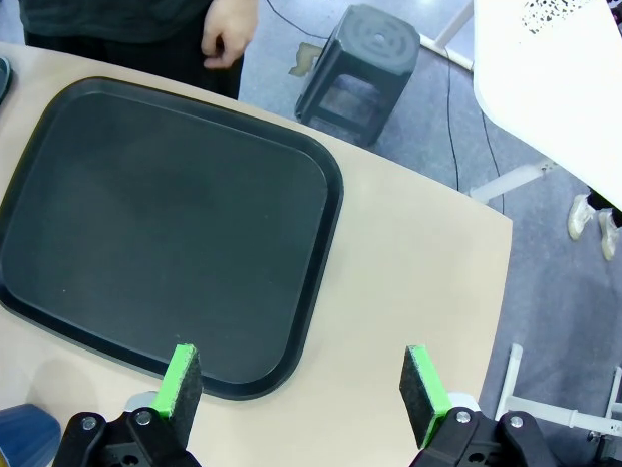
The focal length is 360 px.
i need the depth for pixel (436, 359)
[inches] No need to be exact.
I'd say 14in.

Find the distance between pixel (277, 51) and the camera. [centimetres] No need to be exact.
That's 137cm.

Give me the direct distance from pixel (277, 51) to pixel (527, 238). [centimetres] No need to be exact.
Just about 137cm.

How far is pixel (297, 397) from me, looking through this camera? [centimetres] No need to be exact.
Depth: 33cm.

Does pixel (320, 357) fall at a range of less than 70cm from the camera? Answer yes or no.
yes

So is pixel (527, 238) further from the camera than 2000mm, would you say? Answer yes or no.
no

